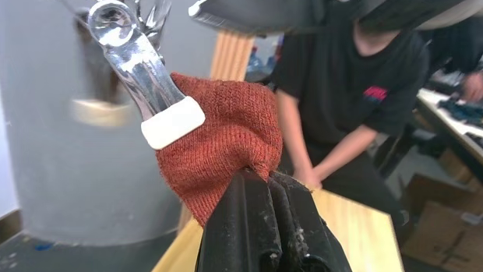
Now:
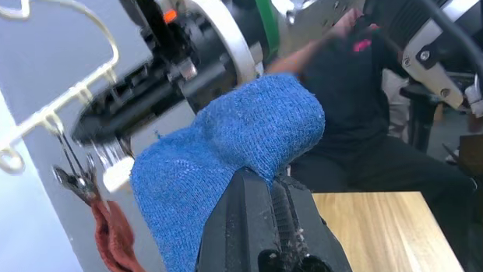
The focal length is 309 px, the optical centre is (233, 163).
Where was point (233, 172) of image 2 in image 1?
moved
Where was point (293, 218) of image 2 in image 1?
on the gripper
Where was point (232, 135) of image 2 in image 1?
moved
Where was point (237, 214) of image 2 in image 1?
on the gripper
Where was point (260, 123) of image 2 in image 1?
moved
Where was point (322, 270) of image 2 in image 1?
on the gripper
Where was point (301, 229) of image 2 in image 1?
on the gripper
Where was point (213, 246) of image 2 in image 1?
on the gripper
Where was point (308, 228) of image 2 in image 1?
on the gripper
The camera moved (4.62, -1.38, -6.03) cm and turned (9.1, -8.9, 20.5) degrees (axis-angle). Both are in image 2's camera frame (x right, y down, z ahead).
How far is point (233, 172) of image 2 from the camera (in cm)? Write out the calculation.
Match in image 1: it moved, so can't triangulate
Depth: about 10.0 cm
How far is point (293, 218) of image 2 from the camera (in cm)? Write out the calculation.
Match in image 1: it moves with the camera, so can't triangulate
Depth: about 7.2 cm
